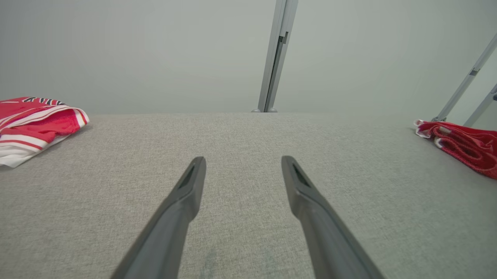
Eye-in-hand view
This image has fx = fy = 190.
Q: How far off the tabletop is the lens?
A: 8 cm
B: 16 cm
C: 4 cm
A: B: 16 cm
